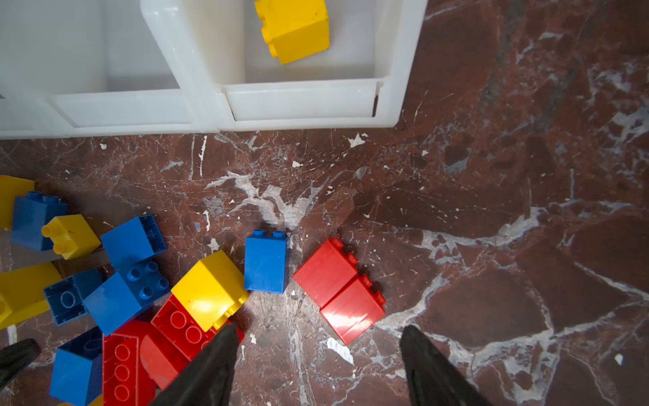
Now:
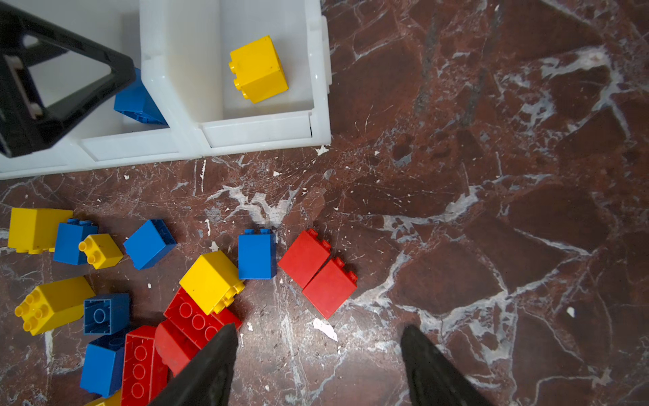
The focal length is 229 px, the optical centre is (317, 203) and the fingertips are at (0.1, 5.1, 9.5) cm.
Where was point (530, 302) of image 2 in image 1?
[577, 344]
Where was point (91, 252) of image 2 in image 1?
[59, 240]
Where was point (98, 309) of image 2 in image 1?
[65, 291]
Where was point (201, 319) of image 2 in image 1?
[196, 332]
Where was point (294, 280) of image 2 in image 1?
[309, 294]
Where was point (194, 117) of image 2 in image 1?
[214, 76]
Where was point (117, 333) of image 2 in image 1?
[94, 330]
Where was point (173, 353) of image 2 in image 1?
[161, 368]
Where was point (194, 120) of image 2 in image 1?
[215, 80]
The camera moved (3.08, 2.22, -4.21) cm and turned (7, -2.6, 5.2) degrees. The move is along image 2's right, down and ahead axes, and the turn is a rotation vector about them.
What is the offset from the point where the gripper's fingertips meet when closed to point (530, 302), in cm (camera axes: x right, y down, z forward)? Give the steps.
In image 1: (577, 344)
Lens distortion: small
With the camera's turn undone = (577, 344) rotated by (-7, 2.6, -5.2) degrees = (642, 367)
Shift in x = 642 - 530 = 112 px
Pixels from centre = 642 - 317 = 325 px
Depth = (focal length * move right - pixels from centre * move ahead) / shift = (229 * 3.08 - 325 * (-4.21)) / 112 = (705.32 - (-1368.25)) / 112 = 2073.57 / 112 = 18.5 cm
Right of the camera ≈ 17.3 cm
Down from the camera ≈ 7.5 cm
From the fingertips = (right, down, depth) - fingertips = (17.3, 7.5, 18.5) - (0.1, 5.1, 9.5) = (17.2, 2.4, 9.0) cm
Between the fingers? no
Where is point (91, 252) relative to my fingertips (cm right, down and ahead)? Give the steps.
In image 1: (59, 240)
Lens distortion: small
With the camera's turn undone = (59, 240) rotated by (-7, 2.6, -5.2) degrees = (79, 290)
Shift in y = 290 - 252 = 38 px
Pixels from centre = 290 - 203 = 87 px
Depth = (focal length * move down - pixels from centre * move ahead) / shift = (229 * 2.22 - 87 * (-4.21)) / 38 = (508.38 - (-366.27)) / 38 = 874.65 / 38 = 23.0 cm
Right of the camera ≈ -22.8 cm
Down from the camera ≈ 4.7 cm
From the fingertips = (right, down, depth) - fingertips = (-22.8, 4.7, 23.0) - (0.1, 5.1, 9.5) = (-22.9, -0.4, 13.5) cm
Between the fingers? no
